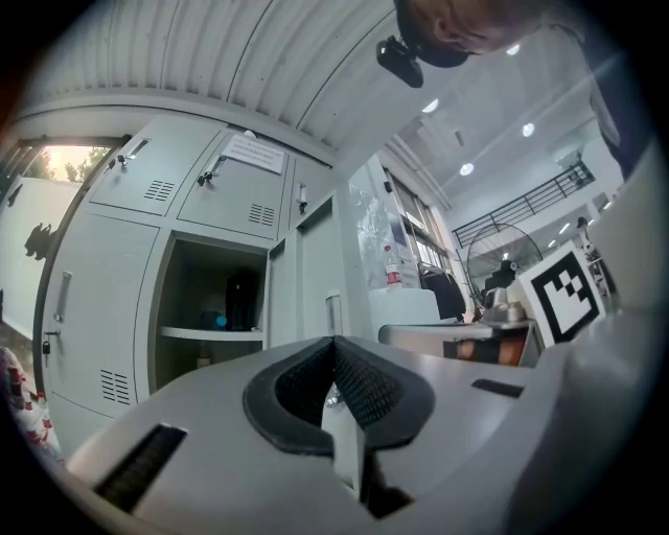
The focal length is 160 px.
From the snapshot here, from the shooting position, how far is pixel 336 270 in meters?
0.206

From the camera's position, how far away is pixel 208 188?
1.106 ft

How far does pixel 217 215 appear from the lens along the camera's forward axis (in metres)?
0.336

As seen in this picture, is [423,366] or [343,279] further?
[343,279]

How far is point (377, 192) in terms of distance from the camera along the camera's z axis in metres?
2.014

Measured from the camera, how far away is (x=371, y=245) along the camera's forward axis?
0.744m

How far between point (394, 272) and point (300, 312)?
1.832 ft

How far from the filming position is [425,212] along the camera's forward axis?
481.7cm

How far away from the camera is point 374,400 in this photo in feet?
0.209

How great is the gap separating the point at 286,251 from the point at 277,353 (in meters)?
0.245

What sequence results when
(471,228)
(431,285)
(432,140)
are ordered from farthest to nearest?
(471,228)
(432,140)
(431,285)

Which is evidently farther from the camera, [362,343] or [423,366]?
[362,343]

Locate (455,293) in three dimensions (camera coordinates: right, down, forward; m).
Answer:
(1.531, 0.370, 1.673)

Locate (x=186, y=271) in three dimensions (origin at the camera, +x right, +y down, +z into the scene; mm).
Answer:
(-535, 28, 455)

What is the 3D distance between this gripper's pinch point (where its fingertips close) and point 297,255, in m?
0.195

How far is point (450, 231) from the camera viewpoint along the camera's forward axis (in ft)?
16.461

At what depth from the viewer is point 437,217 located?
16.328 feet

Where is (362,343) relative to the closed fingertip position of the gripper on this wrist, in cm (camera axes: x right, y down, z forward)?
(1.1, -0.2, -1.5)

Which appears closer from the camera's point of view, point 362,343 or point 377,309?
point 362,343

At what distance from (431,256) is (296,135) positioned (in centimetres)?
352.7

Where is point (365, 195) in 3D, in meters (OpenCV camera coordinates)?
(0.197, -0.414, 0.907)

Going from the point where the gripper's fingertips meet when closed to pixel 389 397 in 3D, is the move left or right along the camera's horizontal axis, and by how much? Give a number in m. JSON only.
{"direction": "right", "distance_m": 0.017}

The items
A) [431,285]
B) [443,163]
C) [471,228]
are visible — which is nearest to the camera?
[431,285]

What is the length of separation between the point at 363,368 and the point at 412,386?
30mm

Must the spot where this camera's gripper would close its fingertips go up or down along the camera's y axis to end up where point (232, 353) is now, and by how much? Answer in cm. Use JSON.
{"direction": "down", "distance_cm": 29.9}

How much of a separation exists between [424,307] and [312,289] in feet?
2.103

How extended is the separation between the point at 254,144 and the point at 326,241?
56.1cm
